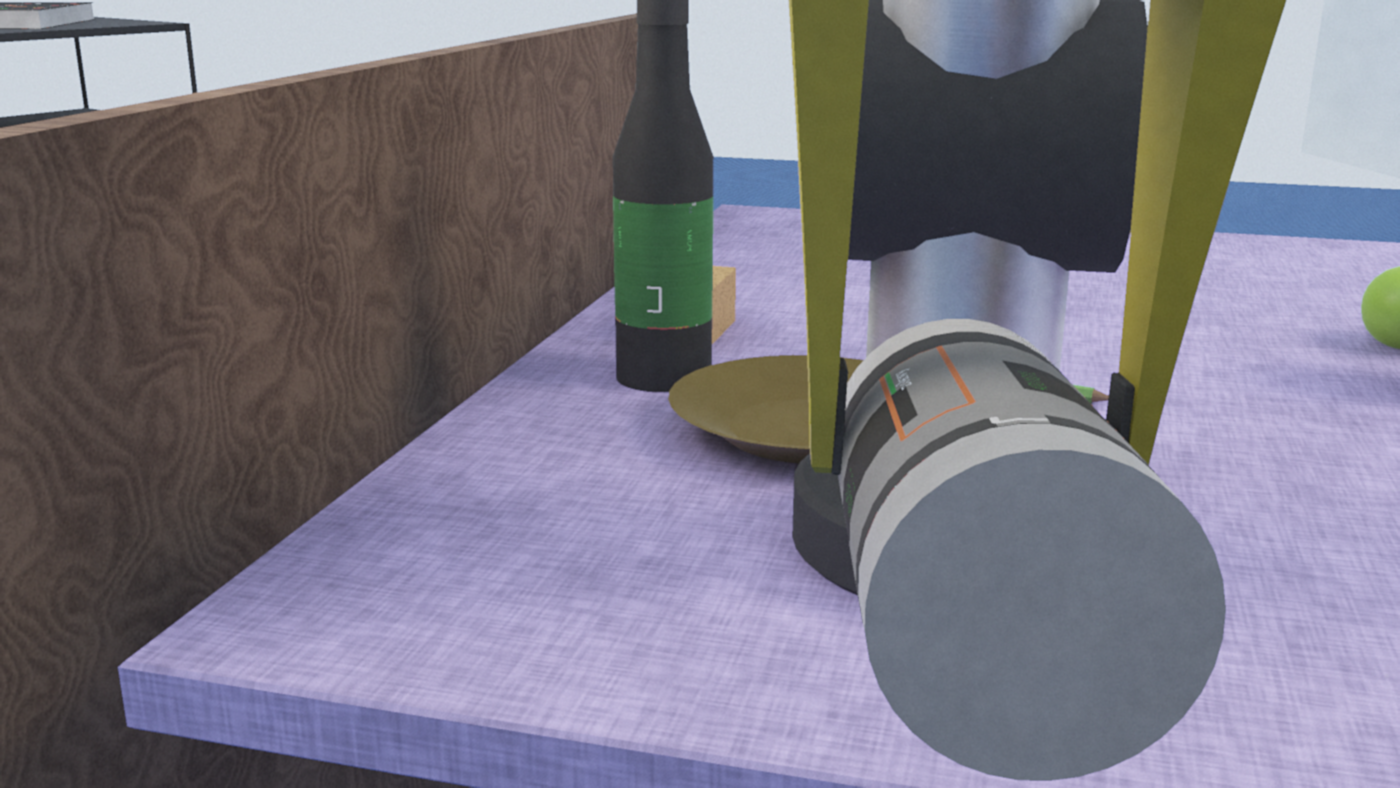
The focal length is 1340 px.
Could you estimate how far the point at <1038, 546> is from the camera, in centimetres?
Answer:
Around 20.7 centimetres.
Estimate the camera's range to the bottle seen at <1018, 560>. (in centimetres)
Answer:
Around 20.7 centimetres.
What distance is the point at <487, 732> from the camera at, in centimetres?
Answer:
Around 47.3 centimetres.
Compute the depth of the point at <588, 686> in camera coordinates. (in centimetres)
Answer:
Around 49.4 centimetres.
